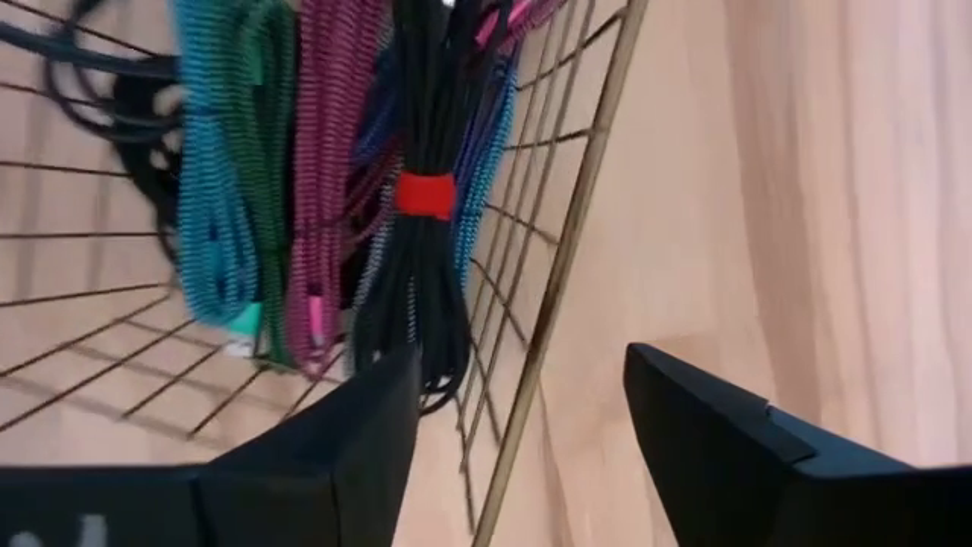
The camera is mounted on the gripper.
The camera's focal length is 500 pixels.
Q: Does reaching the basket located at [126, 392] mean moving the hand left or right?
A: Left.
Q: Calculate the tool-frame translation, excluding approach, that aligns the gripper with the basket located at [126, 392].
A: Left 21.3 cm, then down 10.5 cm.
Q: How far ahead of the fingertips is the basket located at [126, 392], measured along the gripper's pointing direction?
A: Roughly 14.5 cm.
